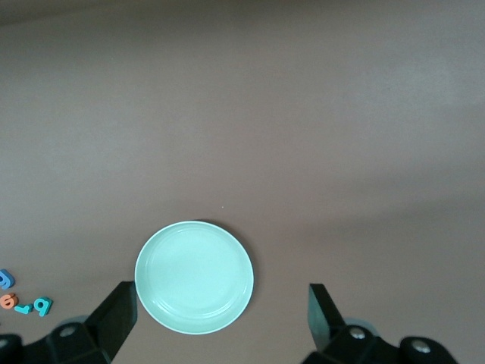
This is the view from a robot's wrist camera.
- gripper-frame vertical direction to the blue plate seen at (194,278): Down.
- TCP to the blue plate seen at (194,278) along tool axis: 33.2 cm.
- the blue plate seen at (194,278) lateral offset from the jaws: Left by 7.3 cm.
